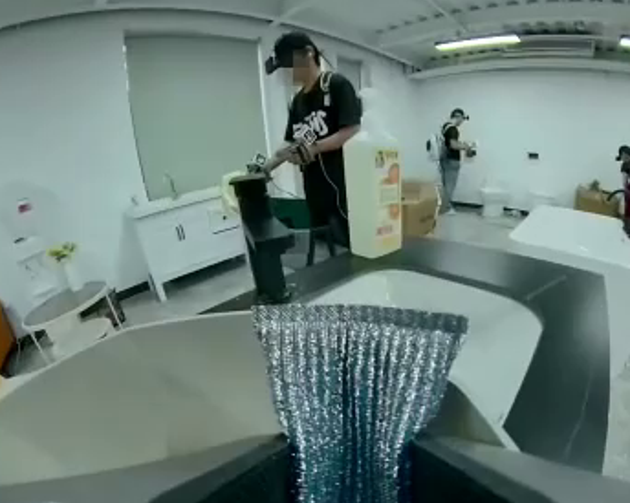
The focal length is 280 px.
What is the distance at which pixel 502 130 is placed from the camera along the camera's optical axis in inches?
148.87

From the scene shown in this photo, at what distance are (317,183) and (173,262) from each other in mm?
1568

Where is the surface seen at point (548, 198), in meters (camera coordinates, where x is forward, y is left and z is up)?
(3.386, -3.522, 0.962)

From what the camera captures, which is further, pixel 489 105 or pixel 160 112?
pixel 489 105

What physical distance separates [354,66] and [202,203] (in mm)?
3241

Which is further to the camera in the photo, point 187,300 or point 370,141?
point 187,300

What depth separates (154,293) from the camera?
2462 mm

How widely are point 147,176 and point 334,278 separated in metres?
2.69

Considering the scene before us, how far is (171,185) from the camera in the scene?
256.4 cm

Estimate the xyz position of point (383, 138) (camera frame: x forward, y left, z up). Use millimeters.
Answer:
(443, -110, 191)

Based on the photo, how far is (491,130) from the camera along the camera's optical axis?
3916 mm

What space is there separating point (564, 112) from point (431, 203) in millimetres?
2728

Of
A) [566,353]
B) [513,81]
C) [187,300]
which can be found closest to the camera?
[566,353]

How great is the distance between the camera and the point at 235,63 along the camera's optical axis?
2.83 m

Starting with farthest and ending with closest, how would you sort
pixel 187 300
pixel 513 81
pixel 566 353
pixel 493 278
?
pixel 513 81, pixel 187 300, pixel 493 278, pixel 566 353

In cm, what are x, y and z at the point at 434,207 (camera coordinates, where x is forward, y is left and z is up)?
(322.1, -146.1, 57.7)

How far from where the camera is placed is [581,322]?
0.813ft

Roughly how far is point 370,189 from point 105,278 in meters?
2.77

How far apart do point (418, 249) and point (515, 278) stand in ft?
0.61

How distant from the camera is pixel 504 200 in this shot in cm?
389.0

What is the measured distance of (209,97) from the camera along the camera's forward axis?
2732 millimetres

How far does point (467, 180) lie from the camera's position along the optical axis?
4.44m

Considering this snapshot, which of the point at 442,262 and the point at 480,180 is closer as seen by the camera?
the point at 442,262
